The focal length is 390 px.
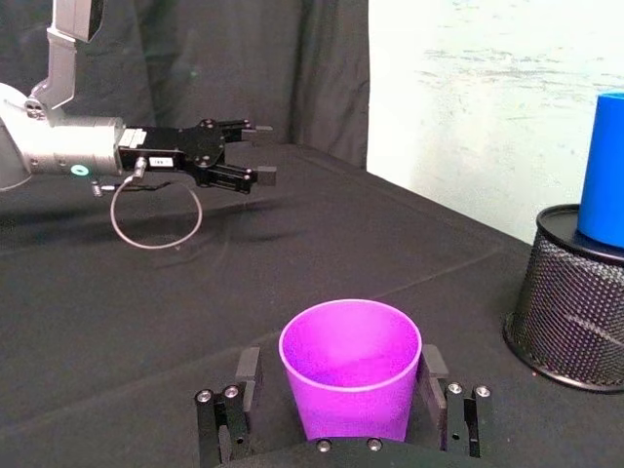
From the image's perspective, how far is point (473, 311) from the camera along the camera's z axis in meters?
0.328

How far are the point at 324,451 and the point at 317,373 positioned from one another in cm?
7.4

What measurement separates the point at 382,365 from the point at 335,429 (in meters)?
0.039

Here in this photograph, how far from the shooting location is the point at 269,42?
79.0cm

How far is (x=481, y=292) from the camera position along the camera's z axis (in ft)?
1.157

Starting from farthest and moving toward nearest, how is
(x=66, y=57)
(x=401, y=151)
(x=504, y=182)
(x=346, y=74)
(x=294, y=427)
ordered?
(x=401, y=151)
(x=346, y=74)
(x=504, y=182)
(x=66, y=57)
(x=294, y=427)

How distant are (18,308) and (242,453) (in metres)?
0.311

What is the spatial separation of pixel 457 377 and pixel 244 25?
29.61 inches

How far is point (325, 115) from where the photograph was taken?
90.7 cm

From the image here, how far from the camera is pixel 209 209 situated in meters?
0.531

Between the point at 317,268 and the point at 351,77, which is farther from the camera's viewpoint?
the point at 351,77

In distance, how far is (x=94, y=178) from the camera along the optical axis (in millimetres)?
394

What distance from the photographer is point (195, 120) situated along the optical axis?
31.26 inches

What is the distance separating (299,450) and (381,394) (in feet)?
0.153

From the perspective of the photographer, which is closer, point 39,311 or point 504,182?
point 39,311

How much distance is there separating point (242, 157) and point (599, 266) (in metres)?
0.670

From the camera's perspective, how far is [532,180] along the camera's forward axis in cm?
70.4

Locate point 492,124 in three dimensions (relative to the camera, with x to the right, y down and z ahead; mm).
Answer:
(360, -219, 757)

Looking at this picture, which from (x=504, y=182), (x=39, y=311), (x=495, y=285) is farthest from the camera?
(x=504, y=182)

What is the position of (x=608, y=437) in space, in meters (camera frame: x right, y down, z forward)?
(0.172, 0.117, 0.221)

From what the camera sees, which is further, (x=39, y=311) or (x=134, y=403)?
(x=39, y=311)

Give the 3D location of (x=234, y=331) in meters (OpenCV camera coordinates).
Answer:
(-0.061, 0.077, 0.303)

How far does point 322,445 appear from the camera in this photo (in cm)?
10.5
